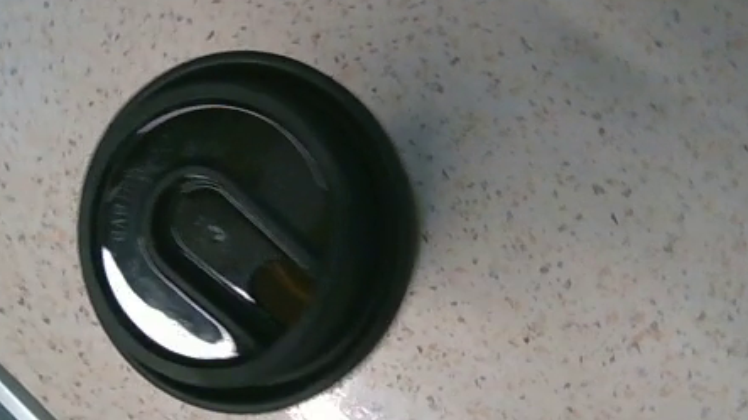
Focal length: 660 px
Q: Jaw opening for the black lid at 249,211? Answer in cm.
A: 8.2 centimetres
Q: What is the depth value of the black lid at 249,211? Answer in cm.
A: 14.9 centimetres
